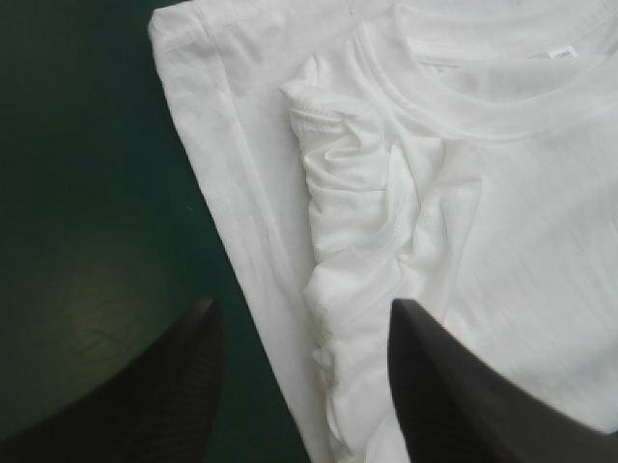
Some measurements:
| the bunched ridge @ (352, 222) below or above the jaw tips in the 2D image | above |
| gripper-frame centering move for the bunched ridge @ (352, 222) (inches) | 1 right / 1 down |
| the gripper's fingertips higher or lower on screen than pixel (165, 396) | higher |
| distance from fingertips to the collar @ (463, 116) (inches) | 7 |
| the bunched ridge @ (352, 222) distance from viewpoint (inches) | 10 |
